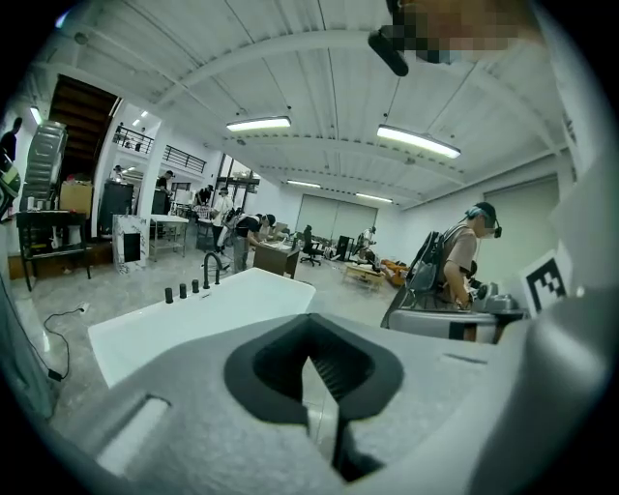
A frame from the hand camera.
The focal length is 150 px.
Input: Farther one, the point at [266, 252] or the point at [256, 221]? Tell me briefly.
Output: That would be the point at [256, 221].
Input: Is it more than 2 m from the camera to the point at [239, 269]?
Output: yes
Input: Estimate how far the point at [266, 252] lies from the point at [239, 269] in the physical scene. Tell me briefly.
Output: ~0.99 m
